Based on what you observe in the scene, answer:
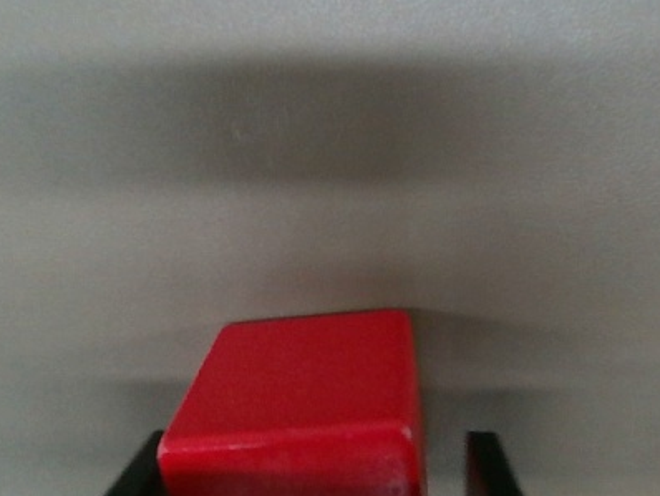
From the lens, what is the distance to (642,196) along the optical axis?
0.479 feet

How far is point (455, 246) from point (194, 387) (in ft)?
0.222

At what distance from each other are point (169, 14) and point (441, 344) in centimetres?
10.2

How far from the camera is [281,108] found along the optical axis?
0.146m

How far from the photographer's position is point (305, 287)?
0.531 feet

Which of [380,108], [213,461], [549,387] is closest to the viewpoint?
[213,461]

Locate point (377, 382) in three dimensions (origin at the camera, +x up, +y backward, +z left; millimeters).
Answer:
(-27, -131, -10)

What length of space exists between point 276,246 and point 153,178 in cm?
3.3

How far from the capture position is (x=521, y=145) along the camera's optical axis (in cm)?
14.4

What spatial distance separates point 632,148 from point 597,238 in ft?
0.074

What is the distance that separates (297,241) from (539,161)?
2.37 inches

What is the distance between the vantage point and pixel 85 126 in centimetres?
15.2

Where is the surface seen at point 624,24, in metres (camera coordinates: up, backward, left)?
(0.048, -0.133, -0.064)

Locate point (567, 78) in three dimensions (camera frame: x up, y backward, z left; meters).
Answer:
(0.037, -0.138, -0.053)

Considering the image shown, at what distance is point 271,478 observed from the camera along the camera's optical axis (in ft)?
0.401

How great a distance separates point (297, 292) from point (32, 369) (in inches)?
2.98

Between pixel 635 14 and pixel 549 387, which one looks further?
pixel 549 387

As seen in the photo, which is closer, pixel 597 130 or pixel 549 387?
pixel 597 130

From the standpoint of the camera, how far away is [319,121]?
147 mm

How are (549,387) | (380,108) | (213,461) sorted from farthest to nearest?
(549,387) → (380,108) → (213,461)

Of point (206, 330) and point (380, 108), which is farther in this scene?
point (206, 330)

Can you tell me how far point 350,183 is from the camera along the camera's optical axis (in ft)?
0.495

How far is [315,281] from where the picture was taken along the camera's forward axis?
0.528 ft
